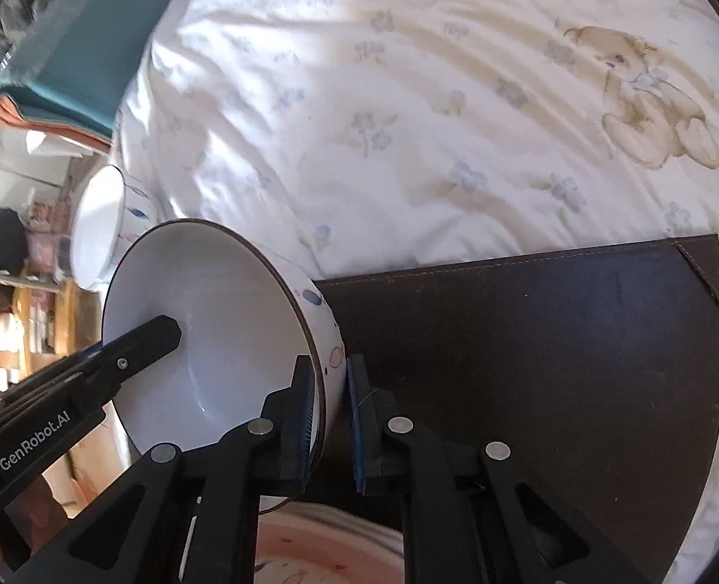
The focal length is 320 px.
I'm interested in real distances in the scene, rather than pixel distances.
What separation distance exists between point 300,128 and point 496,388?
198 millimetres

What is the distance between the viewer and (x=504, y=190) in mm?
149

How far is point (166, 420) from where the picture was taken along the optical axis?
136 millimetres

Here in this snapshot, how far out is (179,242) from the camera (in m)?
0.12

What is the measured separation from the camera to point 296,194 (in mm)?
190

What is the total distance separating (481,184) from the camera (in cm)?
15.4

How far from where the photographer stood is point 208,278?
135 mm

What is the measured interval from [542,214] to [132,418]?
23.8 cm

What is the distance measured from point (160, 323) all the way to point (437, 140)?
0.576ft

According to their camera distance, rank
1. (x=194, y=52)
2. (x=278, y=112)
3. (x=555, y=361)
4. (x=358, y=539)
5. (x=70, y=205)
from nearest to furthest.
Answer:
(x=358, y=539) → (x=555, y=361) → (x=278, y=112) → (x=194, y=52) → (x=70, y=205)

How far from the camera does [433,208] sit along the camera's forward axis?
0.16 meters

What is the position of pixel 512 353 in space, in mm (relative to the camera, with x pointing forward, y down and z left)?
(140, 30, -74)

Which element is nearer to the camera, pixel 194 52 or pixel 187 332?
pixel 187 332

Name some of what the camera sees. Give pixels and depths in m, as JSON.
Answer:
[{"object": "mat", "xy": [549, 364], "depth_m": 0.133}]

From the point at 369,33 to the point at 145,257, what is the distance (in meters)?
0.22

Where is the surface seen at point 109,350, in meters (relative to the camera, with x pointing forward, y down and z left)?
(0.103, 0.026, 0.105)

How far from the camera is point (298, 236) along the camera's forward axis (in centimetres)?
18.7

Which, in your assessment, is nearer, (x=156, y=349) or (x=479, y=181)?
(x=156, y=349)
